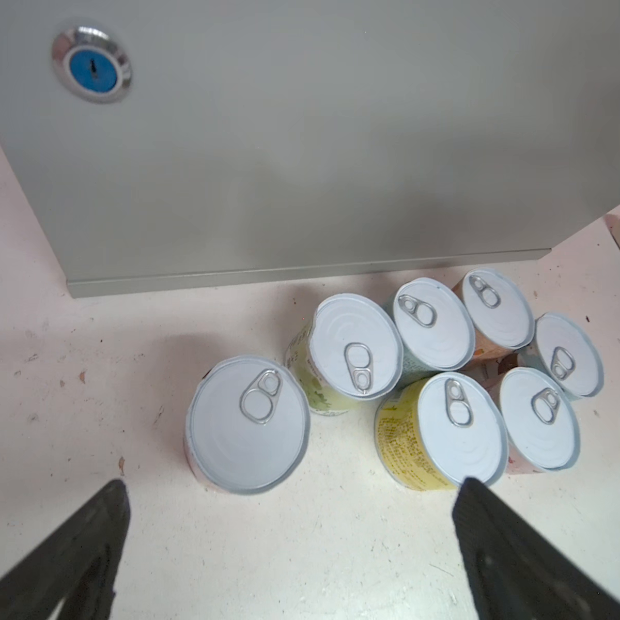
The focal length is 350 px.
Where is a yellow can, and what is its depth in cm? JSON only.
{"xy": [440, 435], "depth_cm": 23.8}
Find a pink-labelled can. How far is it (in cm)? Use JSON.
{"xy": [527, 394], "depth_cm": 27.6}
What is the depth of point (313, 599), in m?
0.230
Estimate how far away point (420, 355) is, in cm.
26.2
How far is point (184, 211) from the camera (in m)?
0.214
